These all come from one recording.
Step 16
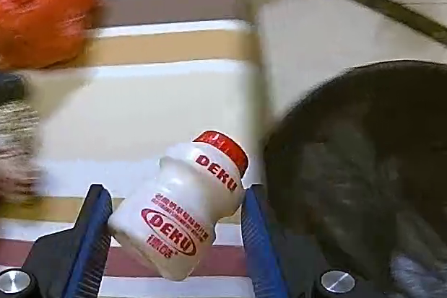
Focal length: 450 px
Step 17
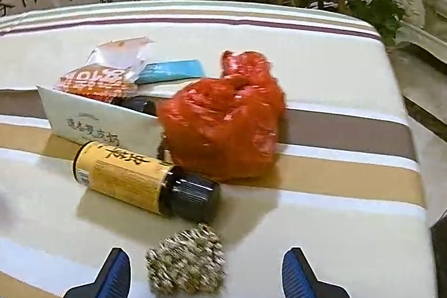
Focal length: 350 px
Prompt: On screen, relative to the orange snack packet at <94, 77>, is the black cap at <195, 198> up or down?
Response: Down.

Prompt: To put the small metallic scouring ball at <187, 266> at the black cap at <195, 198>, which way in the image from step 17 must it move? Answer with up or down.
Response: Up.

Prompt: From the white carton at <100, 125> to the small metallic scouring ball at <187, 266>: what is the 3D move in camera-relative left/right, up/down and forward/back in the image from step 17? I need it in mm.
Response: 48 mm to the right; 60 mm down; 43 mm back.

